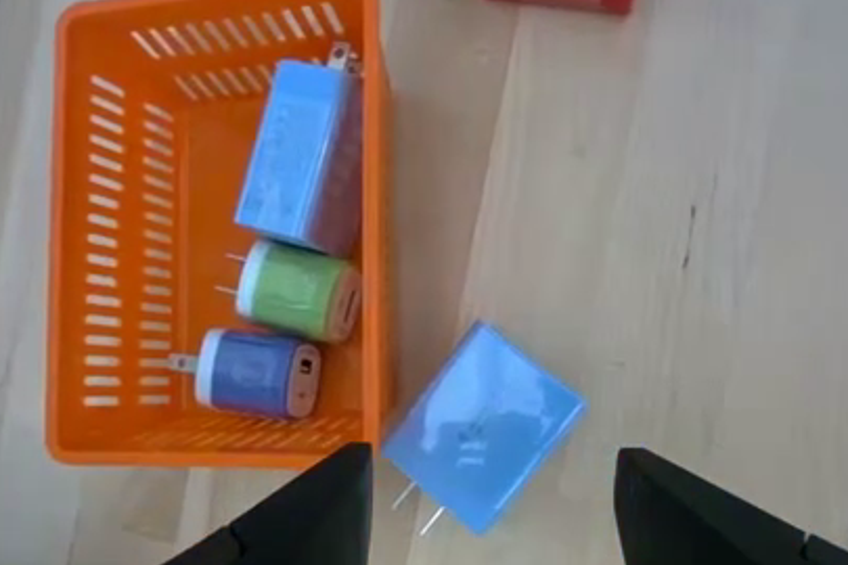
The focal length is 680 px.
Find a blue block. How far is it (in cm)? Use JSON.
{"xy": [495, 413], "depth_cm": 21.6}
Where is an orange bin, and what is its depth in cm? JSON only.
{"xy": [168, 55], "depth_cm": 24.4}
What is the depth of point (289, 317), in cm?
23.1
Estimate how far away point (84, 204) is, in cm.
23.1
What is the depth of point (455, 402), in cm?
21.9
